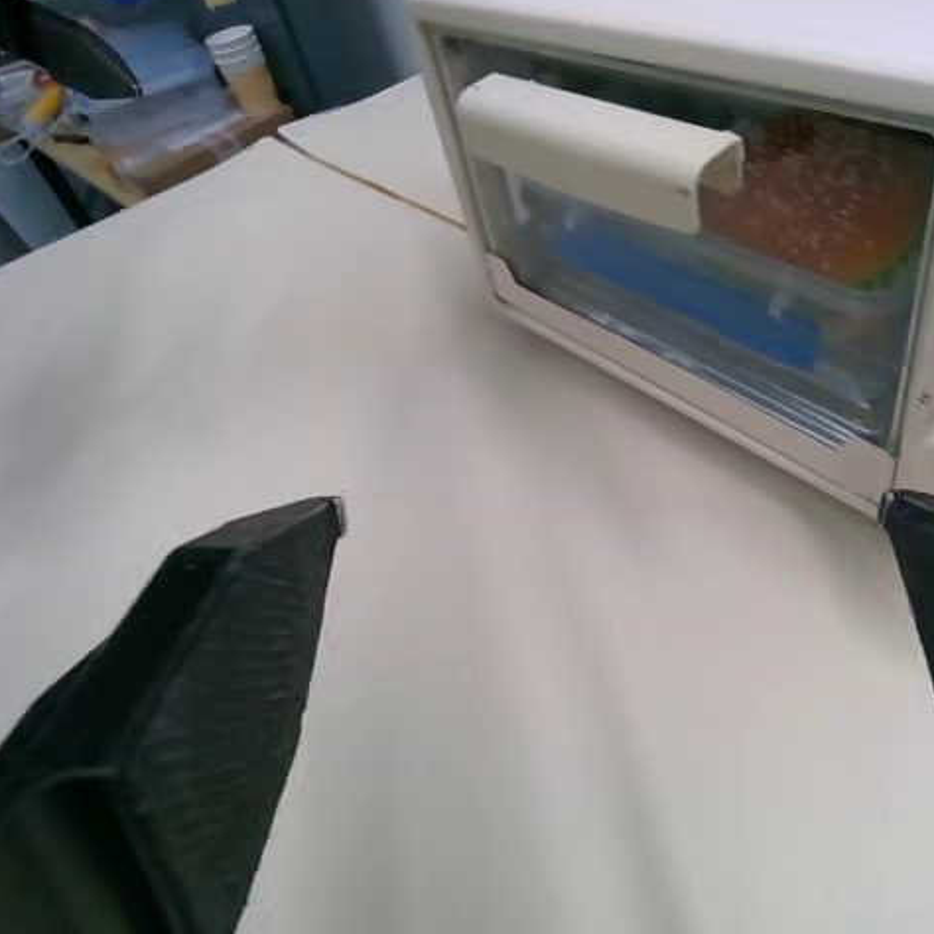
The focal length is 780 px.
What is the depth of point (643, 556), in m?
0.33
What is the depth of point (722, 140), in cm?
23.1
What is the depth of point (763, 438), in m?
0.32
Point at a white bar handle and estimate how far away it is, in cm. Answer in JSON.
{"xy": [639, 164], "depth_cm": 23.9}
